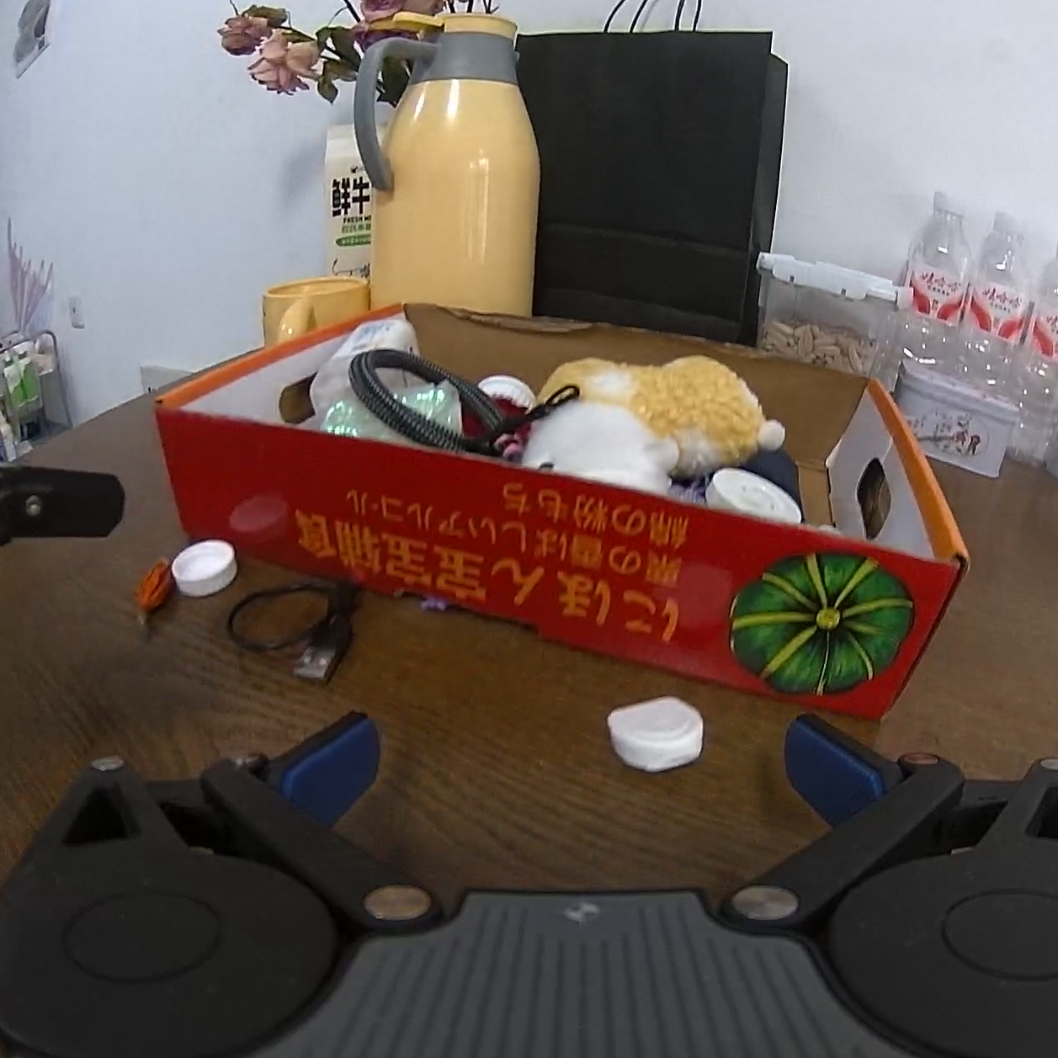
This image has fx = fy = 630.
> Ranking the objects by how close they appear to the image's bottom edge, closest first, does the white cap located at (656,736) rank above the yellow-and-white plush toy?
Yes
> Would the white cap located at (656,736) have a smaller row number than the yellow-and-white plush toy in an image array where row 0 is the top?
No
